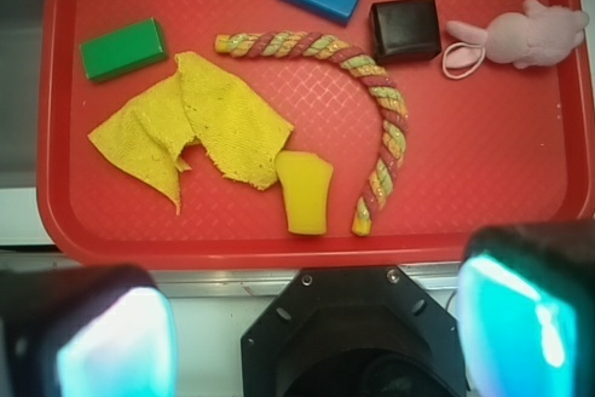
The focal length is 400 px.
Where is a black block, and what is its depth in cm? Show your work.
Location: (405, 28)
Opposite edges: (372, 33), (440, 27)
Size in pixels = √((440 - 372)² + (33 - 27)²) = 68 px
True size ≈ 4.9 cm
Distance from the camera = focal length · true size / size in pixels = 400 · 4.9 / 68 = 28.8 cm
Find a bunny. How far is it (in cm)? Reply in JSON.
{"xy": [527, 38], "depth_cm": 28.1}
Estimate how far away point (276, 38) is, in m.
0.295
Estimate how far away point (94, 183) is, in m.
0.292
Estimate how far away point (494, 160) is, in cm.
29.9
